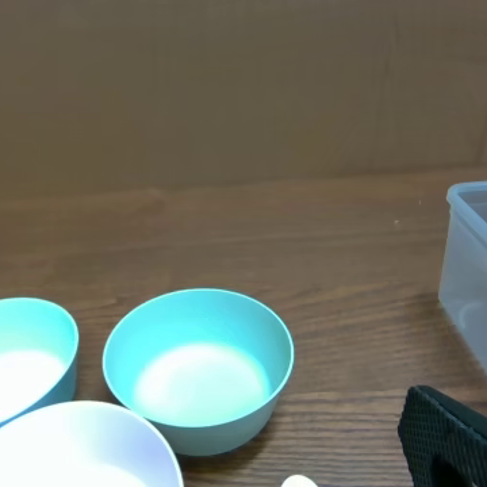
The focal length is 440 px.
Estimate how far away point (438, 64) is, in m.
0.529
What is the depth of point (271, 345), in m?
0.297
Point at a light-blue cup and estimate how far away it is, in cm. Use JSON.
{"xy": [198, 351], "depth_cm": 33.2}
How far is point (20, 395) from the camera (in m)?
0.311
